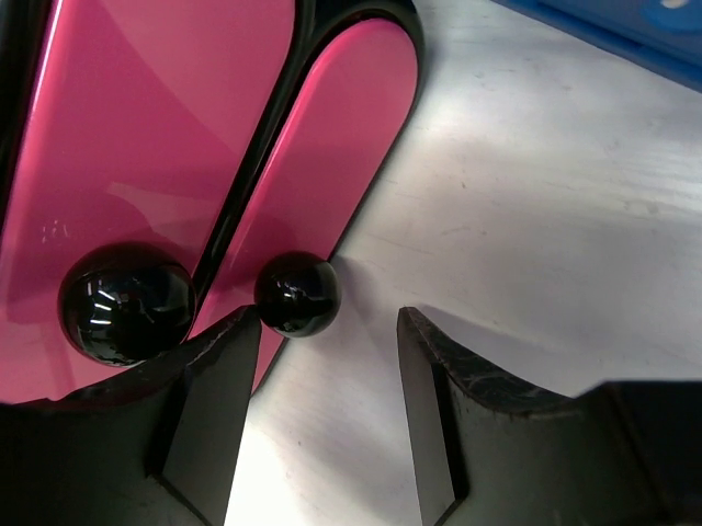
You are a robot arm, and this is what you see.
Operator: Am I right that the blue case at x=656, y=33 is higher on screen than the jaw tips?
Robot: Yes
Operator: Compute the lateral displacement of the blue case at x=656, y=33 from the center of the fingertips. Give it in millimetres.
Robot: 78 mm to the right
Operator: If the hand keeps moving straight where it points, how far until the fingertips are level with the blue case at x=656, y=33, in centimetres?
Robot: Approximately 2.4 cm
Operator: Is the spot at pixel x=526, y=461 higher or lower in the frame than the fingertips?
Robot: Lower
